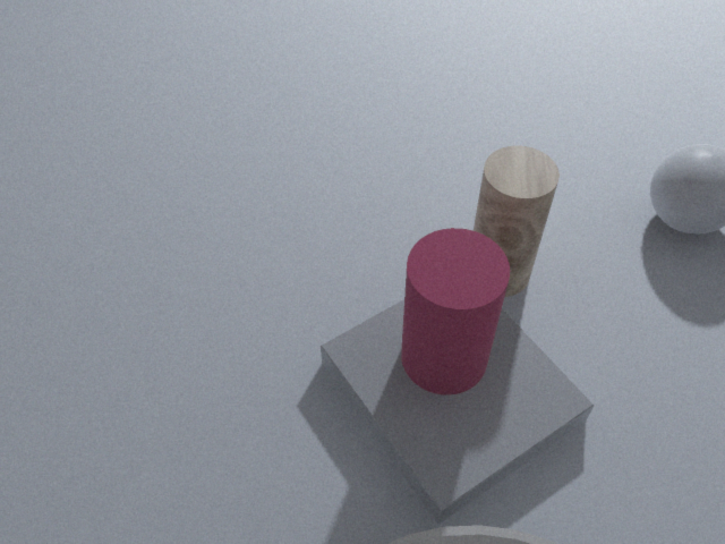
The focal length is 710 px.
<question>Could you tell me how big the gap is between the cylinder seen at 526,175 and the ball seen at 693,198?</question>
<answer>6.5 centimeters</answer>
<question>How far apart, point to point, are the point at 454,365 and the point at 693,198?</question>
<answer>14.7 centimeters</answer>
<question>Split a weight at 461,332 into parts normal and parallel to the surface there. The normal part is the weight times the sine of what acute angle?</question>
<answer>0°</answer>
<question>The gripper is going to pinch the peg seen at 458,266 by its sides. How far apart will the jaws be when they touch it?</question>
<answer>3.6 centimeters</answer>
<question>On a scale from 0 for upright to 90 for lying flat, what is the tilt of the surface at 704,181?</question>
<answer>52°</answer>
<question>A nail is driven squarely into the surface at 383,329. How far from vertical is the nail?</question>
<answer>0°</answer>
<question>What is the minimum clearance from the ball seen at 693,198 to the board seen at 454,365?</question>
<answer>9.8 centimeters</answer>
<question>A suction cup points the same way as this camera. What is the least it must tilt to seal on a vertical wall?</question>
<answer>53°</answer>
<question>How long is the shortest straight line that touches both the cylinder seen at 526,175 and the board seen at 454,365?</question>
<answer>0.5 centimeters</answer>
